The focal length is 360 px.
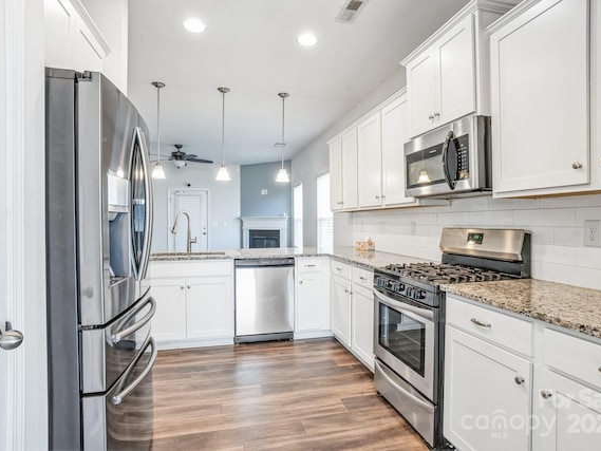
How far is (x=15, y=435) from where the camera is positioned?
3.50ft

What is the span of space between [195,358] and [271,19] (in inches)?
113

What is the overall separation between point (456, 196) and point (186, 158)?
16.7 feet

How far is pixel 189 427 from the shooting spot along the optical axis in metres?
2.15

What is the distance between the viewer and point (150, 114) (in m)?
5.08

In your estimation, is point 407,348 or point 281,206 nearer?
point 407,348

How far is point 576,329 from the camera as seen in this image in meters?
1.16

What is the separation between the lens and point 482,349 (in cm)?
158

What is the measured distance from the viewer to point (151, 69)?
11.6 feet

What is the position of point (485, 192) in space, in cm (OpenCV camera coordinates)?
(111, -20, 211)

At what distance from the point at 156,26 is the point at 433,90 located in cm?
212

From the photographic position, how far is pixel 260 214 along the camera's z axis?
8794 mm

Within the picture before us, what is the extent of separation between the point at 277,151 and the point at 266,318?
4612mm

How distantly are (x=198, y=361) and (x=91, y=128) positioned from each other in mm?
2442

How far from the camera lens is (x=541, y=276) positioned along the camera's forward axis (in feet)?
6.35

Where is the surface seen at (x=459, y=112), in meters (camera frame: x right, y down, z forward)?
(0.93, -0.66, 2.07)

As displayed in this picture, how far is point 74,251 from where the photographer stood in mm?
1267

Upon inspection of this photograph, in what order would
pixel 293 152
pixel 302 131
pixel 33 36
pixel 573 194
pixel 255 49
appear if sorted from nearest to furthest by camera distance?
1. pixel 33 36
2. pixel 573 194
3. pixel 255 49
4. pixel 302 131
5. pixel 293 152

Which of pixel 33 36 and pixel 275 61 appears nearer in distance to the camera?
pixel 33 36

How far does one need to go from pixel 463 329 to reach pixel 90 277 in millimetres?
1613

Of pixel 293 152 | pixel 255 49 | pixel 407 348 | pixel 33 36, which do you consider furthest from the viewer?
pixel 293 152

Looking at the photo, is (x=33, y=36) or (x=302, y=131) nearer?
(x=33, y=36)

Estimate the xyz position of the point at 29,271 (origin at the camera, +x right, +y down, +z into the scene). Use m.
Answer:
(-0.84, 0.14, 1.13)
